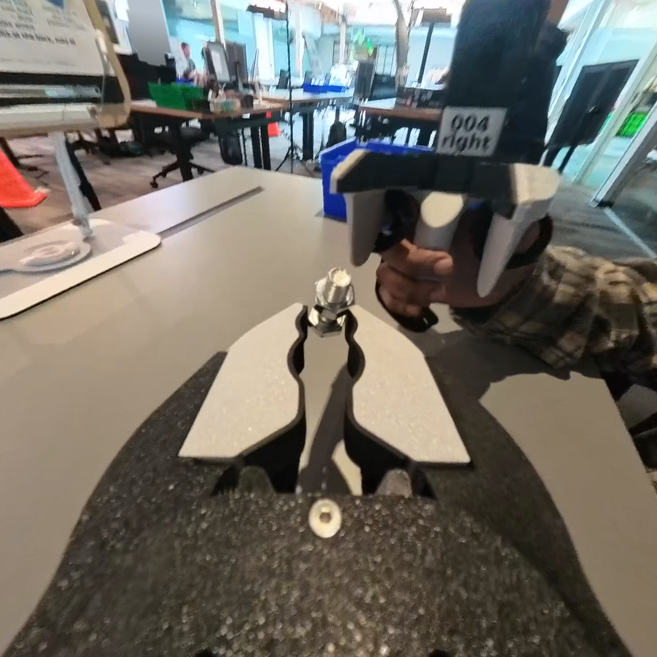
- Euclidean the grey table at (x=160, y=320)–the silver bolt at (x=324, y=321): 25.0cm.
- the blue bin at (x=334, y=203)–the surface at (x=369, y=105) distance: 143.5cm.
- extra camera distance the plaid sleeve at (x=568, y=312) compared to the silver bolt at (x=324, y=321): 13.2cm.
